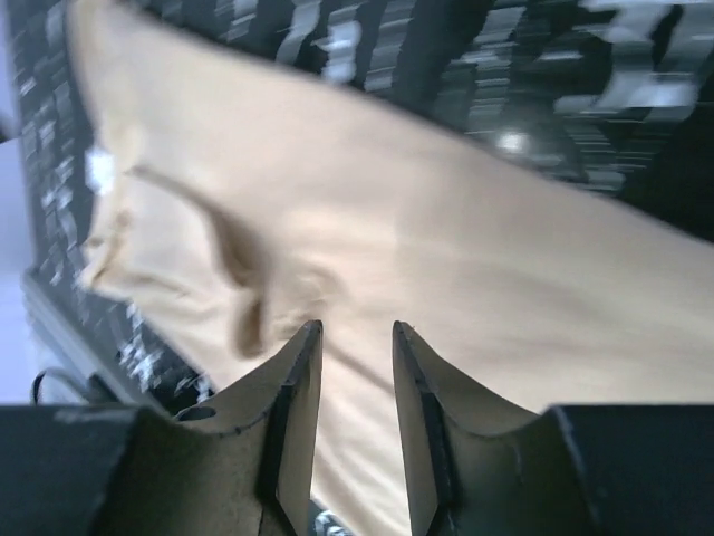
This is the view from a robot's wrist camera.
The point at column 170, row 111 to the point at column 650, row 457, how far, in cm? Round it. Answer in JSON. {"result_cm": 31}
How far is it from the point at column 501, row 35 over to the point at column 77, row 133, in cm? Round it. Answer in JSON. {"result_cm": 37}
Estimate the distance between the camera and the point at column 150, row 317. I need it in cm. Round it. Answer in JSON. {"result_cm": 35}
Distance from camera to the point at column 247, row 335: does it exceed 70 centimetres? Answer in JSON. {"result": false}
From the camera, how far is the point at column 77, row 133, in cm? Round it. Answer in JSON. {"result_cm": 37}
